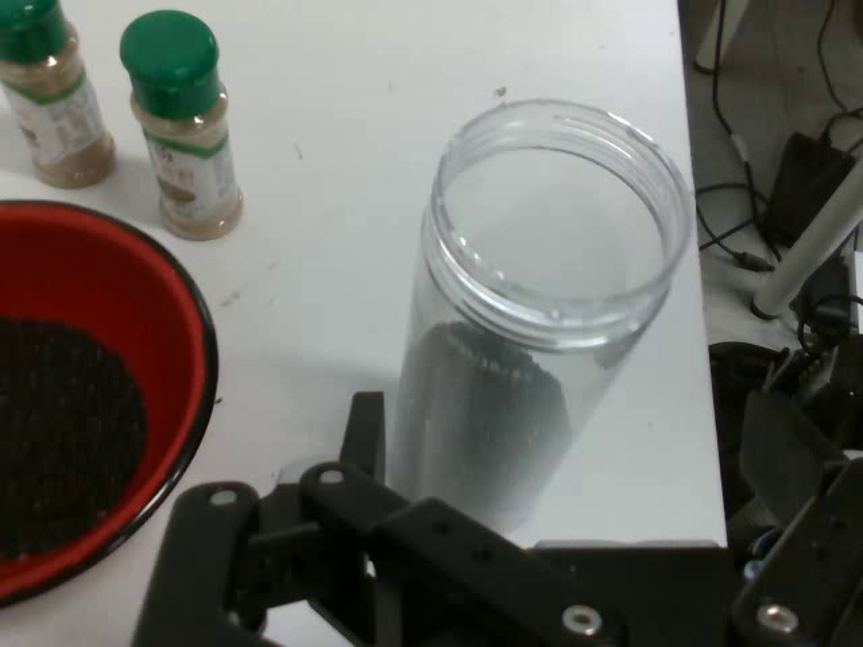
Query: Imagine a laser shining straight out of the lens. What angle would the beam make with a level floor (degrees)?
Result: 59°
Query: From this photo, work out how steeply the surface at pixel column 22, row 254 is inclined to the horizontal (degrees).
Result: 71°
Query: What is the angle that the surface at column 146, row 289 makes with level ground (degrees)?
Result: 71°
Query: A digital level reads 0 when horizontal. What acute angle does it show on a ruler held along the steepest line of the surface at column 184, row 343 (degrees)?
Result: 66°
